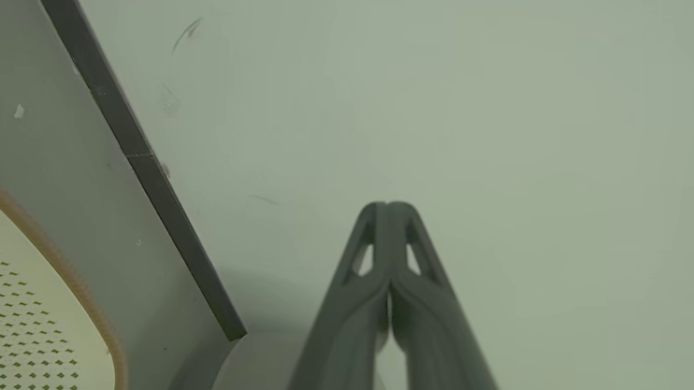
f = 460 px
In this image, the depth of pixel (159,374) is roughly 0.753 m.
Comparing pixel (464,67) and pixel (325,249), the more distant object is pixel (325,249).
Looking at pixel (461,59) and pixel (441,233), the one further back is pixel (441,233).
The camera sees pixel (494,296) at a depth of 0.738 m.
The range from the camera to pixel (144,279) is 0.733 m.
A straight line from pixel (144,279) to pixel (461,59) would be 0.562 m long.
